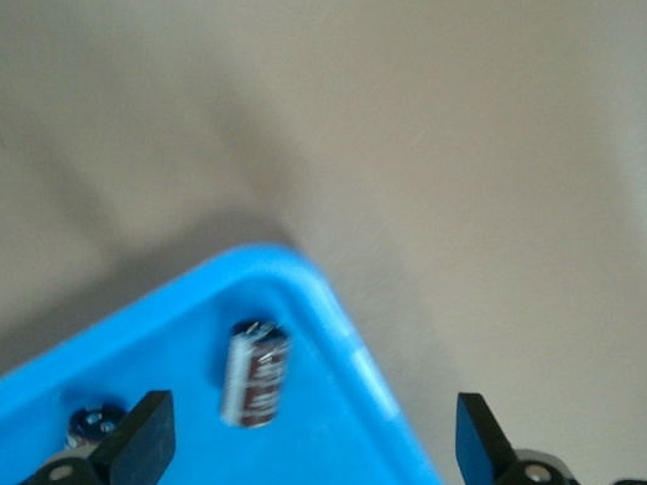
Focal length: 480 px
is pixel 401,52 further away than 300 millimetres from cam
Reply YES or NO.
NO

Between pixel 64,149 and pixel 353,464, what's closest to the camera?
Pixel 64,149

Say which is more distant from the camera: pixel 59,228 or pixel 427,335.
Pixel 427,335

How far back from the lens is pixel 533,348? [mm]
291 millimetres

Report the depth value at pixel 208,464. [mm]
263 millimetres

